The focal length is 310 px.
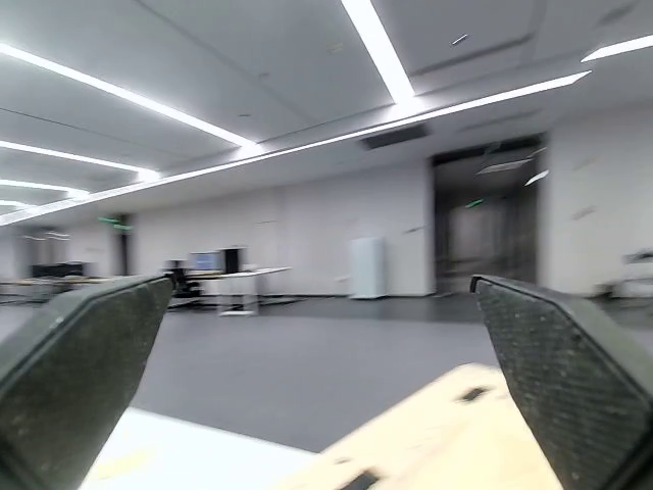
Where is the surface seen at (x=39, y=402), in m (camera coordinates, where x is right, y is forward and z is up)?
(-0.049, 0.052, -0.024)

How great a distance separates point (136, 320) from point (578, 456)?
0.099 meters

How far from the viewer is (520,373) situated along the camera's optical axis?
0.246 ft

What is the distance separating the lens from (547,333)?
0.065 m

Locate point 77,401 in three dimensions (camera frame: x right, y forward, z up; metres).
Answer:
(-0.048, 0.059, -0.027)

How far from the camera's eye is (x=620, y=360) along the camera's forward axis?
5.1 centimetres

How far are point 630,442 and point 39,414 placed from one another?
9.8cm

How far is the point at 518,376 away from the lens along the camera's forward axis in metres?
0.075

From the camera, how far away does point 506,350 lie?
0.264ft

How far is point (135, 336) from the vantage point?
0.077 m

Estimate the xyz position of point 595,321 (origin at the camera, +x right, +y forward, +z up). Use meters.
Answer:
(0.051, 0.058, -0.011)

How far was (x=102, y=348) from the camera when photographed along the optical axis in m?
0.065

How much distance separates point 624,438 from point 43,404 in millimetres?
97

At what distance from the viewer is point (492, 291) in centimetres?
8.6

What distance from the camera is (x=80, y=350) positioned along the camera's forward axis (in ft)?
0.197
